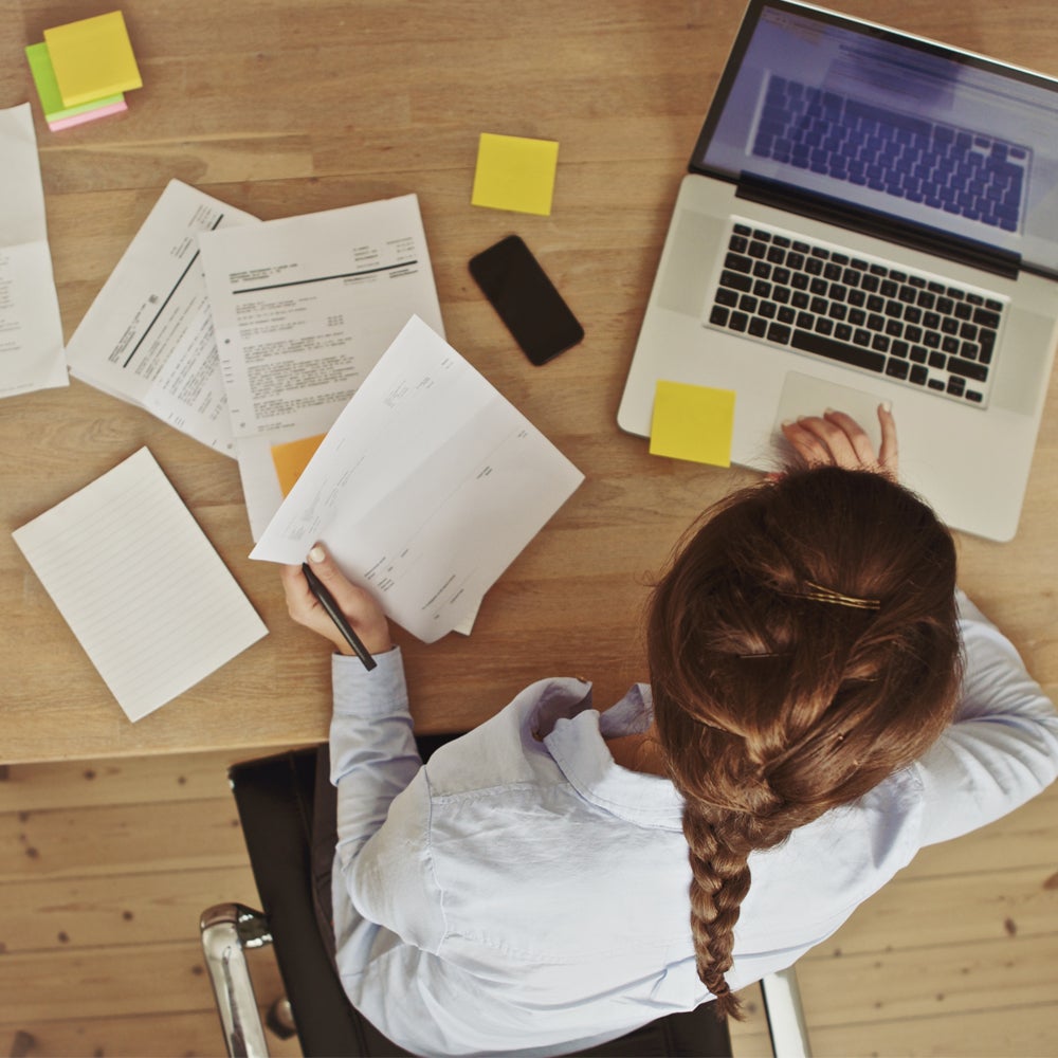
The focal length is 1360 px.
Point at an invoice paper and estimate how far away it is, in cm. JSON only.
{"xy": [422, 486], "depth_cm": 121.5}
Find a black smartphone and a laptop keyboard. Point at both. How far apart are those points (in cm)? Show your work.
Black smartphone: pixel (526, 299), depth ≈ 129.2 cm
Laptop keyboard: pixel (857, 312), depth ≈ 128.3 cm
Difference in the image plane ≈ 31.2 cm
Depth difference = 129.2 - 128.3 = 0.9 cm
Total distance = √(difference in the image plane² + depth difference²) = √(31.2² + 0.9²) = 31.2 cm
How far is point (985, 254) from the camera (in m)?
1.283
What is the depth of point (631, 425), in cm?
127.2
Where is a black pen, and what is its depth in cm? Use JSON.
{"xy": [338, 617], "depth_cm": 119.2}
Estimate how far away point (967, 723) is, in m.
1.269
